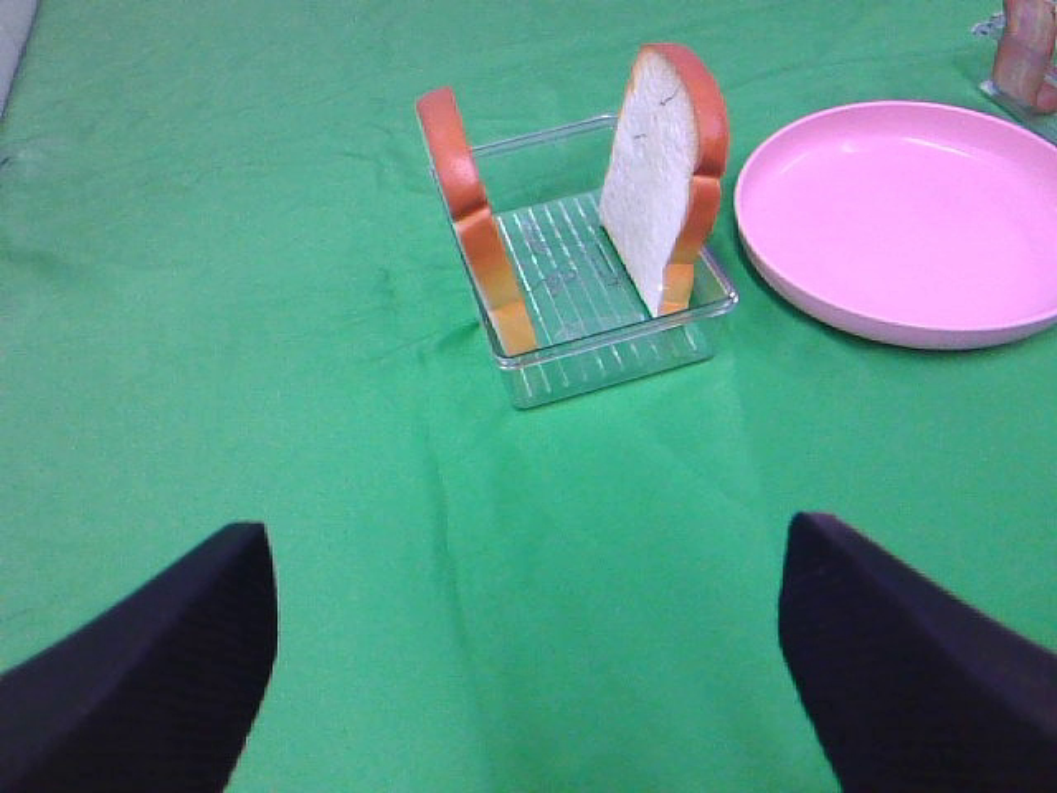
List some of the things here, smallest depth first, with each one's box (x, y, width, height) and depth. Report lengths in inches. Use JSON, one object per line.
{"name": "wire dish rack", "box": [456, 114, 282, 294], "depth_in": 19.1}
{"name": "pink oval plate", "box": [735, 101, 322, 248], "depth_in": 20.2}

